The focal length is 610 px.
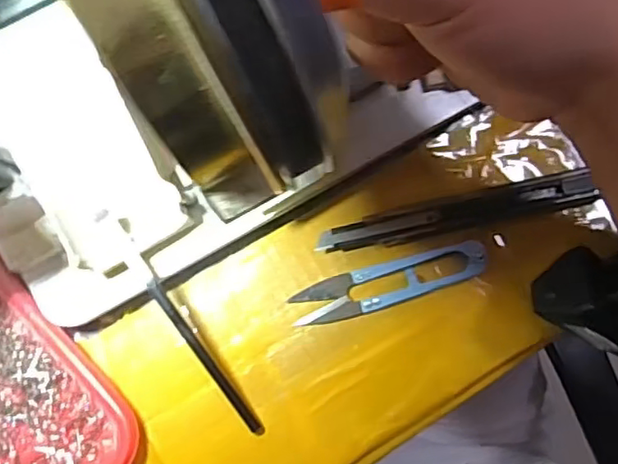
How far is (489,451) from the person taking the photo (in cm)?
42.1

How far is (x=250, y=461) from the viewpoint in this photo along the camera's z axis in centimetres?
30.3

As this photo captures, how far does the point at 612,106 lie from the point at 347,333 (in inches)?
6.74

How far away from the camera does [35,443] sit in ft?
1.027

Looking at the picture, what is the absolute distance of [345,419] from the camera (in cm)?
30.7

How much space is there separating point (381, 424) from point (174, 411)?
0.347ft

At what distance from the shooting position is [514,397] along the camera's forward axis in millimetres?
458

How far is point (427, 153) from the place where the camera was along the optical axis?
32.7 cm

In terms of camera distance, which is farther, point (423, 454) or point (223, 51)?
point (423, 454)

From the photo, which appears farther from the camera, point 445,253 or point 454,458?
point 454,458

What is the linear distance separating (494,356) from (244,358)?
0.130m

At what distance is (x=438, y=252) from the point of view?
31.0 cm

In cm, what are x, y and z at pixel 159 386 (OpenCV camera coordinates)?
(-7.4, 7.9, 31.1)

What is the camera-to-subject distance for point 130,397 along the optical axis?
0.310 m

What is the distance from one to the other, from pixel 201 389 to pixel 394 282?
0.370 feet

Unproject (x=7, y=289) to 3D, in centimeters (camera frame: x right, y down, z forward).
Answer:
(-14.5, 3.0, 31.5)

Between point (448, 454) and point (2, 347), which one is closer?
point (2, 347)

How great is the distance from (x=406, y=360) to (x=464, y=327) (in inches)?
1.38

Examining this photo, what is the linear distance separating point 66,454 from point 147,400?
0.048 metres

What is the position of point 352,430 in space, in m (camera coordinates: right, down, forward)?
(0.023, 0.104, 0.306)

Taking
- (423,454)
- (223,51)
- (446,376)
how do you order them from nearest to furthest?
(223,51), (446,376), (423,454)

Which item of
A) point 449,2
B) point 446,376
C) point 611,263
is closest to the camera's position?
point 449,2

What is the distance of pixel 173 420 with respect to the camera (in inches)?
12.16
